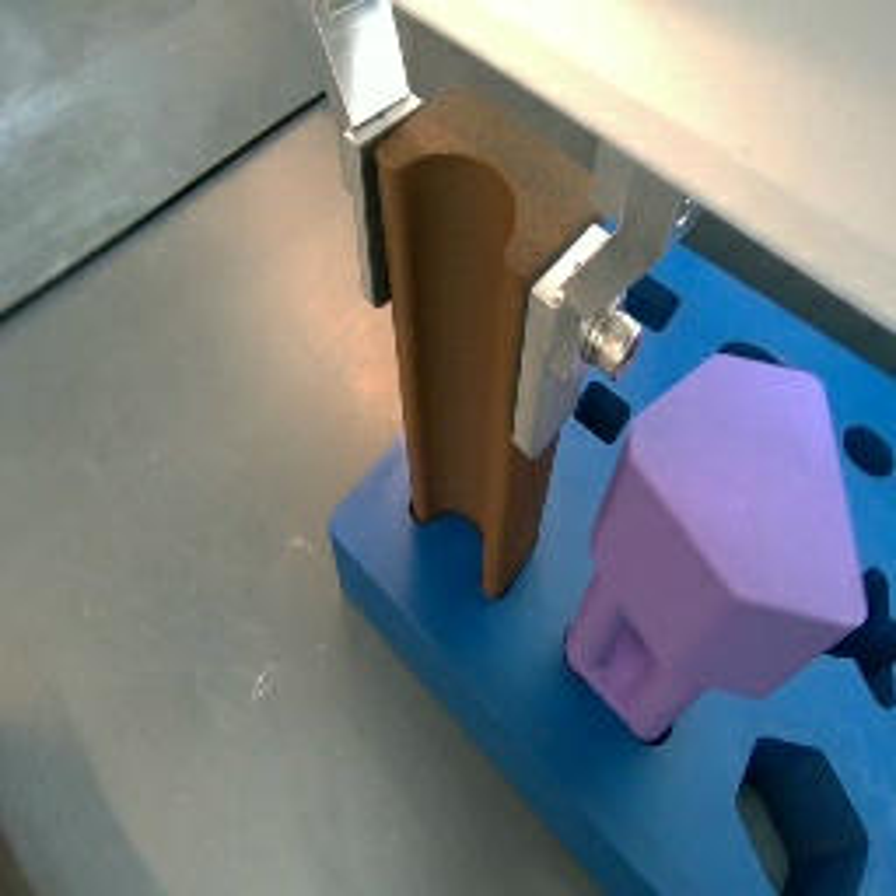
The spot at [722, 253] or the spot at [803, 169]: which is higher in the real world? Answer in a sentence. The one that's higher is the spot at [803, 169].
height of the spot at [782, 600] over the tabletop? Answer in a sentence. The spot at [782, 600] is 0.150 metres above the tabletop.
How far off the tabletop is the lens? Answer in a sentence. The camera is 0.253 metres above the tabletop.
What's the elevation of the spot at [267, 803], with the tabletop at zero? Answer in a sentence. Relative to the tabletop, the height of the spot at [267, 803] is 0.000 metres.
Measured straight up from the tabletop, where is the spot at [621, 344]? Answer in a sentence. The spot at [621, 344] is 0.176 metres above the tabletop.
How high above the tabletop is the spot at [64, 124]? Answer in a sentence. The spot at [64, 124] is 0.046 metres above the tabletop.
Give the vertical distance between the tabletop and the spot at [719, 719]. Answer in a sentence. The spot at [719, 719] is 0.050 metres above the tabletop.
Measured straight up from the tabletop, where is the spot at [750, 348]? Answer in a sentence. Measured up from the tabletop, the spot at [750, 348] is at 0.047 metres.
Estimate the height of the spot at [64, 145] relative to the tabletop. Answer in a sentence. Measured up from the tabletop, the spot at [64, 145] is at 0.040 metres.
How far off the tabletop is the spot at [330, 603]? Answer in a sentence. Relative to the tabletop, the height of the spot at [330, 603] is 0.000 metres.
